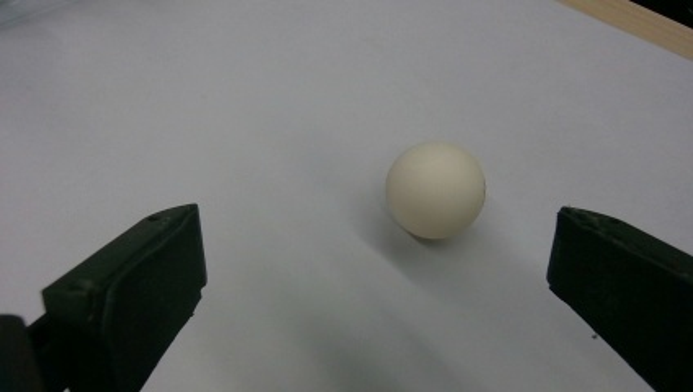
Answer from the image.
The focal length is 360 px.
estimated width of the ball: 0.037 meters
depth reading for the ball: 0.130 meters
